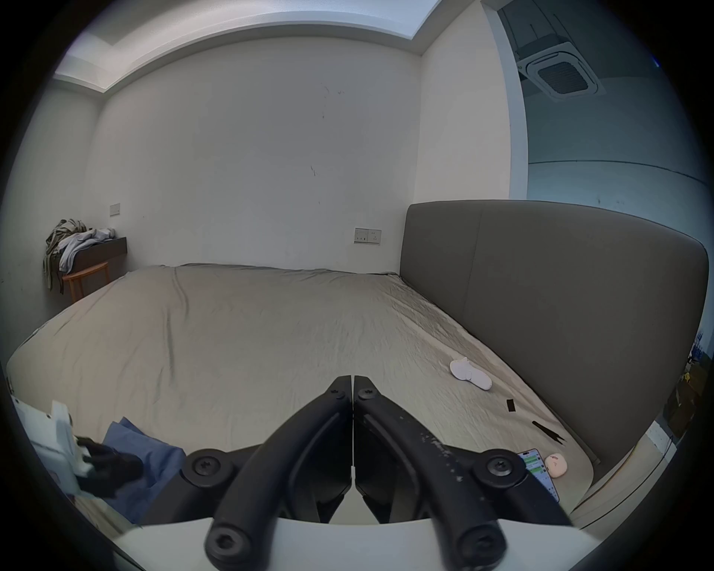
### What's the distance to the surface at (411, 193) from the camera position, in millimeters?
1326 millimeters

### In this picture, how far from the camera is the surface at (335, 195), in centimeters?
125.8 centimeters

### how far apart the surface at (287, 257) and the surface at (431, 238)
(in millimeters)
896 millimeters

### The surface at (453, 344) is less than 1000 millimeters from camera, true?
yes

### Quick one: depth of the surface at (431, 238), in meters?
0.997 meters

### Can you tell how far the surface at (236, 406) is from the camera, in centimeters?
34.0 centimeters

